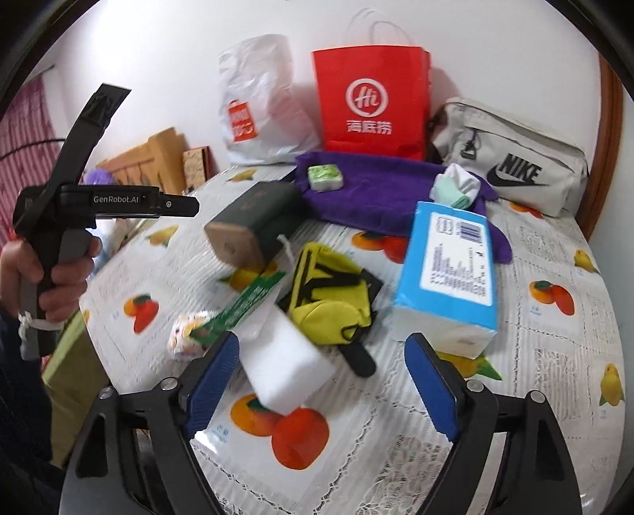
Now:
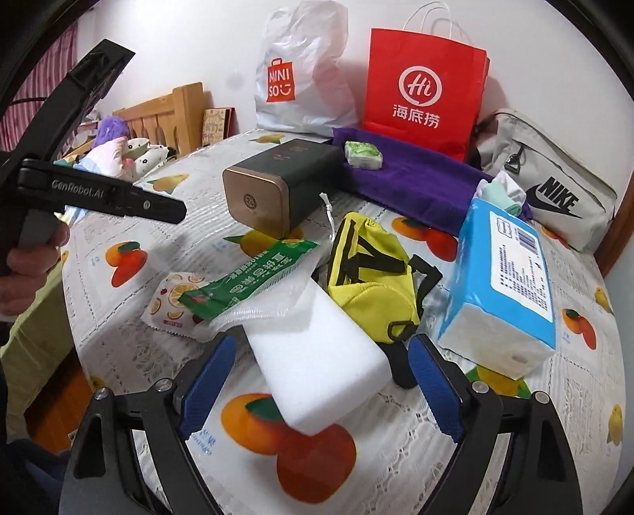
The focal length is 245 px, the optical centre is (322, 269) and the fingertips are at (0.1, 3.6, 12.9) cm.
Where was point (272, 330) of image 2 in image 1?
[251, 346]
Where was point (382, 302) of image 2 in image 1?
[330, 314]
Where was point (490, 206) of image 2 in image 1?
[434, 207]
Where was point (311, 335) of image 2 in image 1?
[275, 346]
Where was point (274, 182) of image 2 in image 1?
[244, 231]
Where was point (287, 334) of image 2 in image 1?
[260, 347]
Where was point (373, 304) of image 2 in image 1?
[323, 317]
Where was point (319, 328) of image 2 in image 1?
[280, 341]
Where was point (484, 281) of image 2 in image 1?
[414, 283]
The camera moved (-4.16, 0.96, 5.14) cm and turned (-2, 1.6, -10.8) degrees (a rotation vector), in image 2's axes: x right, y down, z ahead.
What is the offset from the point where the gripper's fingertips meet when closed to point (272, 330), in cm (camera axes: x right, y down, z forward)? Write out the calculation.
Same point in image 1: (251, 346)
Lens distortion: too large to triangulate
Depth ≈ 11.5 cm
Right of the camera = (x - centre x) × depth / focal length = (272 - 322) × 11.5 / 245 = -2.3 cm
Down from the camera = (y - centre y) × depth / focal length = (330 - 269) × 11.5 / 245 = 2.9 cm
From the fingertips = (right, down, depth) - fingertips = (-2.3, 2.9, 11.5) - (0.1, 3.6, 12.9) = (-2.4, -0.7, -1.4) cm
Between the fingers? maybe
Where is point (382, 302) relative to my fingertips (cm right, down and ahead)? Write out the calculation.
Same point in image 1: (330, 314)
Lens distortion: small
With the camera's turn undone = (330, 314) rotated by (2, -1.6, 10.8) degrees = (315, 305)
Disparity in x = 315 - 382 = -67 px
Pixels from centre = 315 - 322 = -7 px
Depth = (focal length × move right - pixels from centre × move ahead) / disparity = (245 × (-4.16) - (-7) × 5.14) / (-67) = (-1019.2 - (-35.98)) / (-67) = -983.22 / (-67) = 14.7 cm
Right of the camera = (x - centre x) × depth / focal length = (382 - 322) × 14.7 / 245 = 3.6 cm
Down from the camera = (y - centre y) × depth / focal length = (302 - 269) × 14.7 / 245 = 2.0 cm
From the fingertips = (right, down, depth) - fingertips = (3.6, 2.0, 14.7) - (0.1, 3.6, 12.9) = (3.5, -1.6, 1.8) cm
Between the fingers? no
